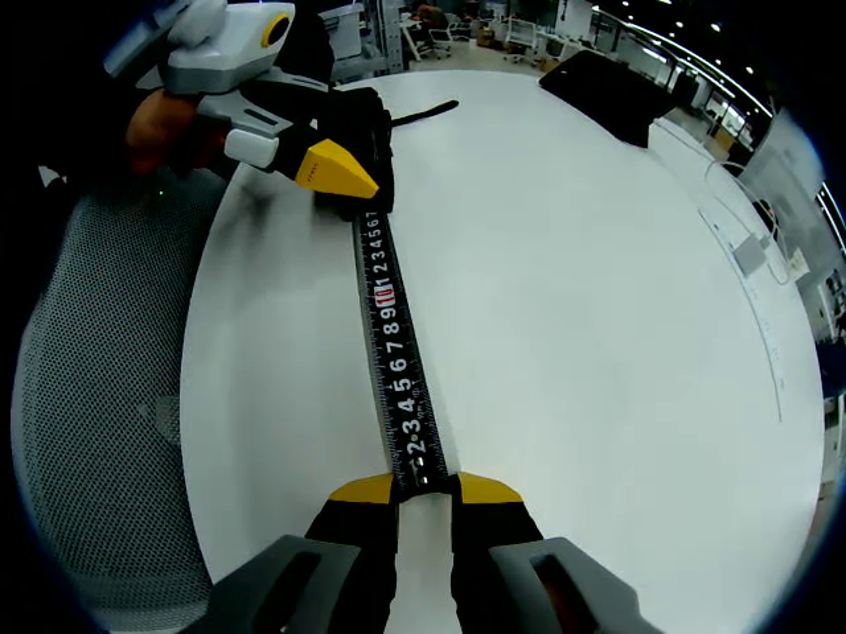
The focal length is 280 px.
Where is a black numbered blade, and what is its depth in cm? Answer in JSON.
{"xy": [410, 428], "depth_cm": 11.4}
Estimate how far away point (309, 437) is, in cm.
13.5
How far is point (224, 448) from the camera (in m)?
0.131
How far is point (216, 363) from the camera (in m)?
0.152
